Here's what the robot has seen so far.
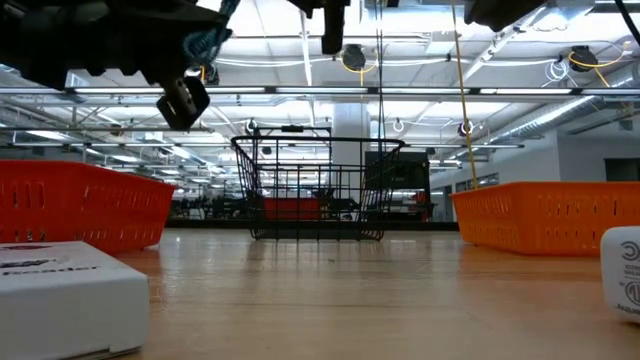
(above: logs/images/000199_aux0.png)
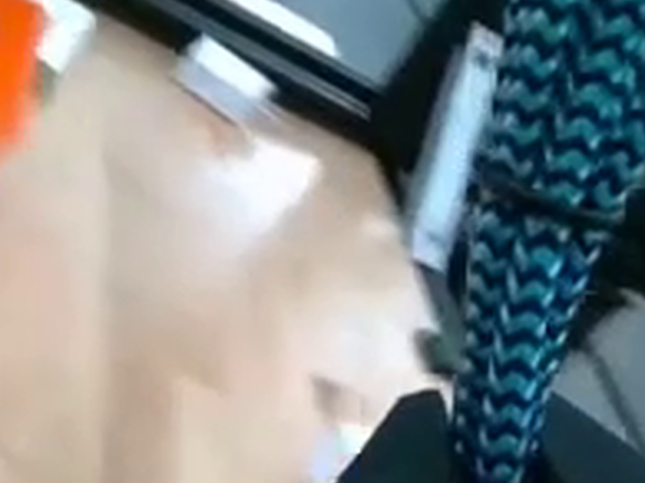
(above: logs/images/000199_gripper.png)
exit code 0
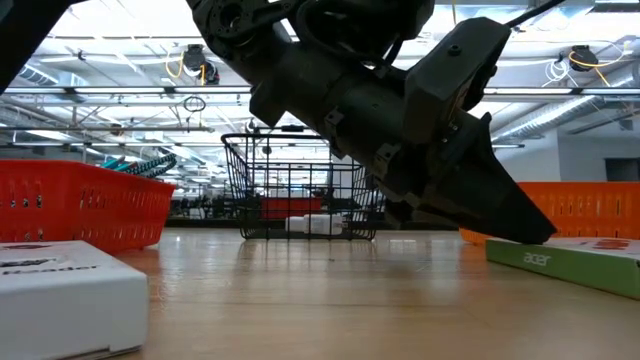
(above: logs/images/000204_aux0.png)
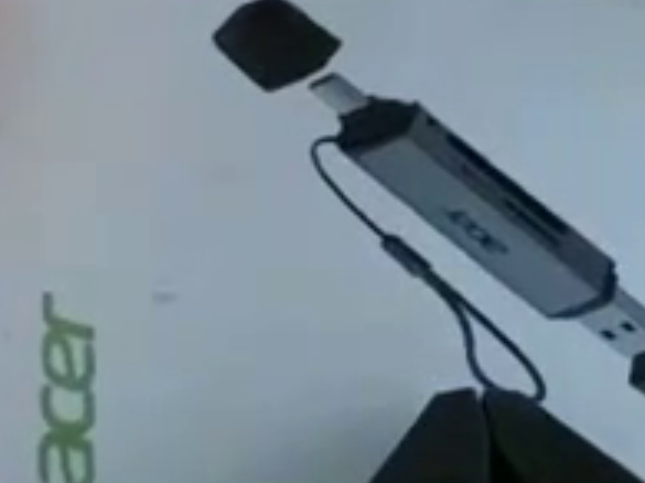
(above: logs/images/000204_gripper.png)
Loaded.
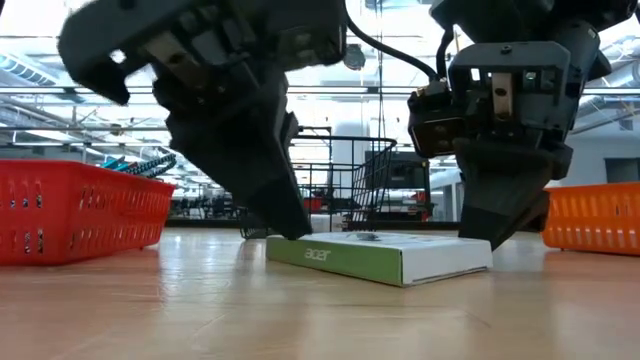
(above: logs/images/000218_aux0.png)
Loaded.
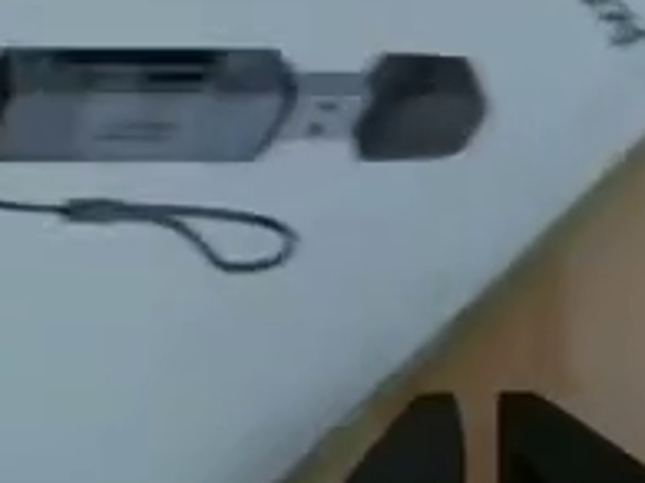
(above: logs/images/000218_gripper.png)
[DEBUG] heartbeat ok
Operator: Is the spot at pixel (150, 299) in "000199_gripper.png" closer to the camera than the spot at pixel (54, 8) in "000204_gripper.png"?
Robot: Nope
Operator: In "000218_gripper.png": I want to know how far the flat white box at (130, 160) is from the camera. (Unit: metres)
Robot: 0.119 m
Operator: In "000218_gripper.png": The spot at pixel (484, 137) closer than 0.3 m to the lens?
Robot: Yep
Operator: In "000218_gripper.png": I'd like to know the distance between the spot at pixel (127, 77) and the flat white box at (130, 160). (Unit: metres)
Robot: 0.010 m
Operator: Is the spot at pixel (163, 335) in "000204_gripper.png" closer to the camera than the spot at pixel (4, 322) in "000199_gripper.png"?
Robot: Yep
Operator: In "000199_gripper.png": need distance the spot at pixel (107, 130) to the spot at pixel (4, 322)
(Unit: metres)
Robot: 0.164 m
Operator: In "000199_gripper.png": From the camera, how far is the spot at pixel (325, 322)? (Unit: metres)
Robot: 0.482 m
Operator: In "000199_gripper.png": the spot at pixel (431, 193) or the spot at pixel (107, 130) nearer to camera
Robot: The spot at pixel (107, 130)
